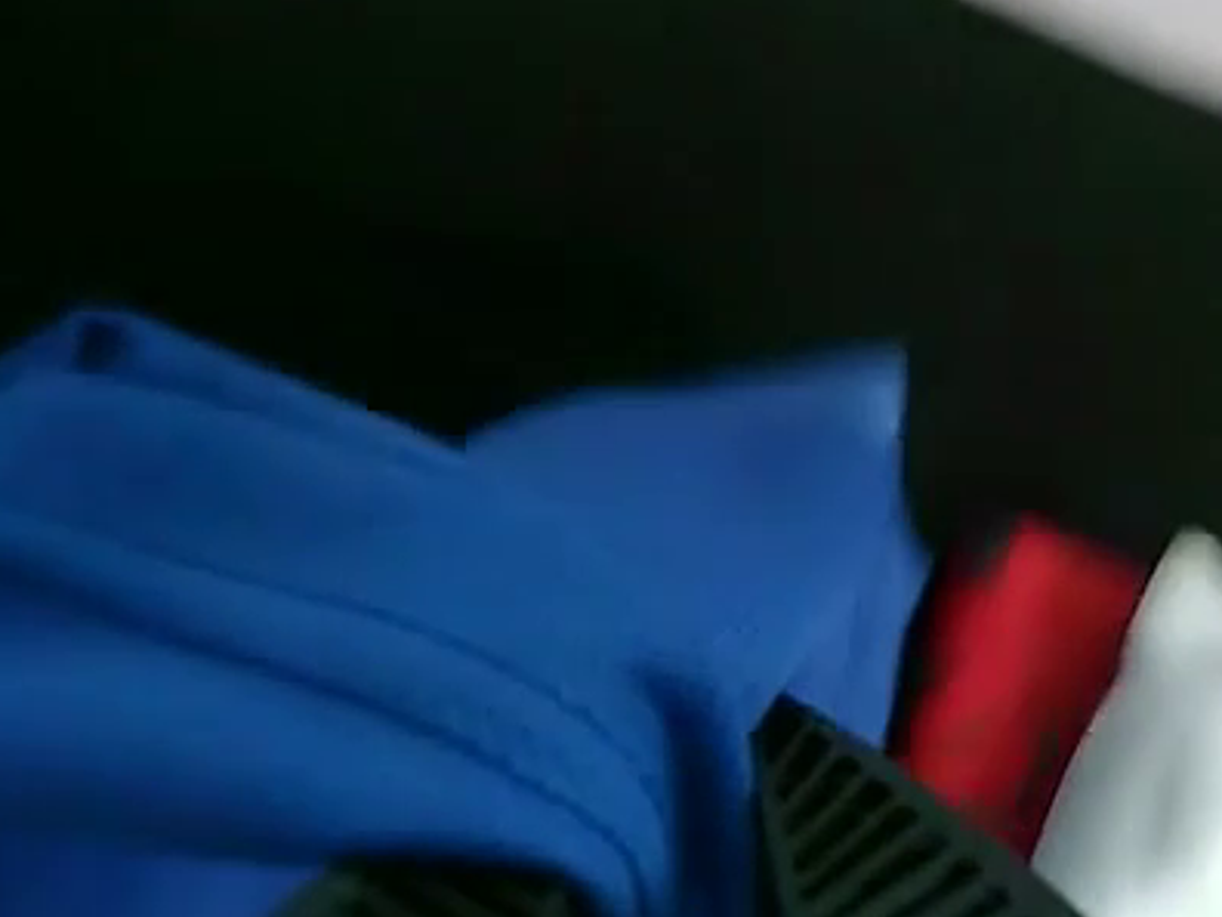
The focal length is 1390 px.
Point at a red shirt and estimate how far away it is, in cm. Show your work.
Position in the image: (1010, 653)
Opposite edges: (924, 637), (1092, 715)
Span in the image = sqrt((1092 - 924)^2 + (715 - 637)^2) = 185 px
Actual span ≈ 3.1 cm
Depth = focal length * actual span / span in the image = 1390 * 3.1 / 185 = 23.3 cm
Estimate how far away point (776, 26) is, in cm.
28.5
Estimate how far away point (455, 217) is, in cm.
25.7
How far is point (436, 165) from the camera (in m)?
0.26
